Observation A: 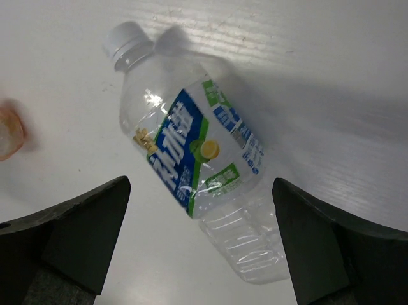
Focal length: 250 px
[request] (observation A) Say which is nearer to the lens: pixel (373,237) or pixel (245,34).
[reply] pixel (373,237)
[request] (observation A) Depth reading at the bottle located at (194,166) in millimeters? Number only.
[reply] 152
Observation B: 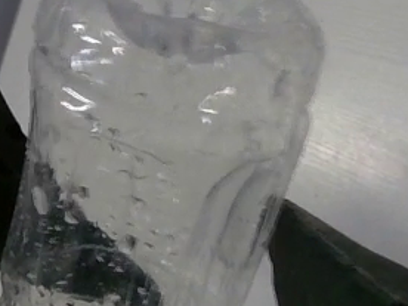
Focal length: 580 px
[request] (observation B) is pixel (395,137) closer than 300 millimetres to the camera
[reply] nope
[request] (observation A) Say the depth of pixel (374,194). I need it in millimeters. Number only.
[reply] 177
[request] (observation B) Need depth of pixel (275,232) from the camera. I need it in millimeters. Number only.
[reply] 145
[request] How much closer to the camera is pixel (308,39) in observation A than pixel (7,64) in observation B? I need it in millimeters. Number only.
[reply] 542
